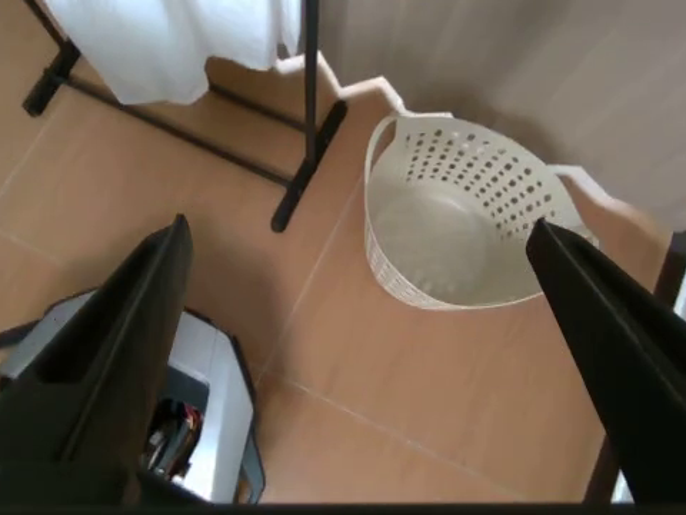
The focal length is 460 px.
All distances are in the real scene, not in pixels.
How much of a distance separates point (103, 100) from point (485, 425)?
50.93 inches

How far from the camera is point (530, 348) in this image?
1147mm

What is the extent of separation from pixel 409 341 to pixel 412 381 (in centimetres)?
9.5

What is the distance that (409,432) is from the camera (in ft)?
3.56

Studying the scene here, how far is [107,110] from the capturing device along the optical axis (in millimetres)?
1231

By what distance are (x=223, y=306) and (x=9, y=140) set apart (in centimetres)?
74.6

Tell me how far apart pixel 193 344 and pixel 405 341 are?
50.6 centimetres

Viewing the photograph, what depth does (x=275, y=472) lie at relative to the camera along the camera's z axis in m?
1.04

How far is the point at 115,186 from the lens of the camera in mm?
1185

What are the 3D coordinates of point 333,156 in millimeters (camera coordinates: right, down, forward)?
(-28, -267, 1230)

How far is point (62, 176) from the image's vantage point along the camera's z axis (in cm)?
118.2

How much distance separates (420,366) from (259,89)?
0.86m

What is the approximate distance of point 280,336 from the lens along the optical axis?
111.3 centimetres

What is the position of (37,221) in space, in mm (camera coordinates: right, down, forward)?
(-791, -94, 1157)

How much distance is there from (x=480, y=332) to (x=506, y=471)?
323mm

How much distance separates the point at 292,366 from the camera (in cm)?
109.8

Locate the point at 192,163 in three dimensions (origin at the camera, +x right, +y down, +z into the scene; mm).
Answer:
(-402, -248, 1209)

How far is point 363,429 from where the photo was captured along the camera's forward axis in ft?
3.54
